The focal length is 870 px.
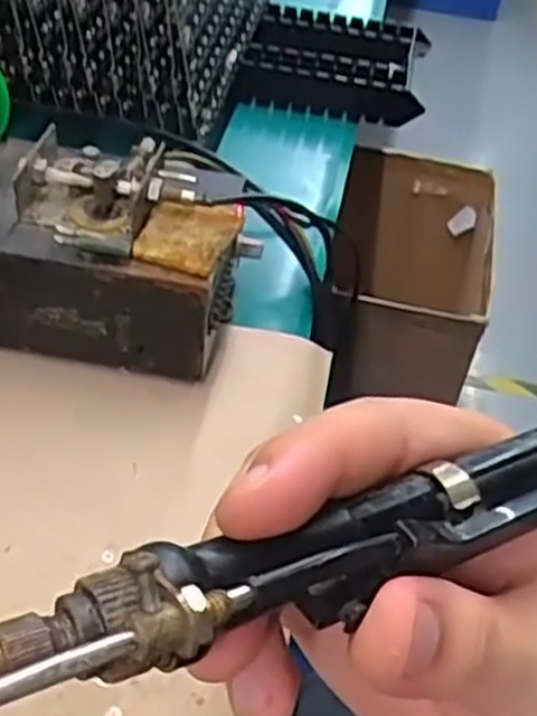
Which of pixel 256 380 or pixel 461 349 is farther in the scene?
pixel 461 349

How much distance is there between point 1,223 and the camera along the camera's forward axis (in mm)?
462

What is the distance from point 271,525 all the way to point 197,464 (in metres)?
0.280

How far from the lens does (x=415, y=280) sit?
1.634 metres

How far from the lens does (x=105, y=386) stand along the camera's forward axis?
18.81 inches

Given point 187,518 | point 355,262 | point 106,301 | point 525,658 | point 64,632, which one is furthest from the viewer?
point 355,262

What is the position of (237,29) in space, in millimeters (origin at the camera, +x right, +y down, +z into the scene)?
(-26, -260, 735)

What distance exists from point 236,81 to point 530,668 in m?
0.635

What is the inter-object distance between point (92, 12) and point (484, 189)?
1.029 metres

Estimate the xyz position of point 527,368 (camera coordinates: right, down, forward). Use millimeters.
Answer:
(734, 38, 2519)

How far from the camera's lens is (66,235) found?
45.0 centimetres

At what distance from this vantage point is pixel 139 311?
454 millimetres

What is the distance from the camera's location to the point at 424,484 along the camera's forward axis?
0.610 feet

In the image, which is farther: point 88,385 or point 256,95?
point 256,95

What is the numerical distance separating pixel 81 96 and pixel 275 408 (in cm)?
29.4

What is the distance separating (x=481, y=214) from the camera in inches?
61.37

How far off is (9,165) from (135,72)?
7.16 inches

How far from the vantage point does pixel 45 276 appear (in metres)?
0.450

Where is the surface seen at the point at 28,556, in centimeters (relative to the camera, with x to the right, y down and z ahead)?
(-10.9, 9.0, 38.4)

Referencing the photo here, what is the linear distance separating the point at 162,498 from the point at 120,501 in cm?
2.1

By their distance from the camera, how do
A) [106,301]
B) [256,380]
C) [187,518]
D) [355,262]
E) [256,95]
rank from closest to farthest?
[187,518] < [106,301] < [256,380] < [256,95] < [355,262]

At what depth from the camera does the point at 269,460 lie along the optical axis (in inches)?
6.62

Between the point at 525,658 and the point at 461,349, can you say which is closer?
the point at 525,658
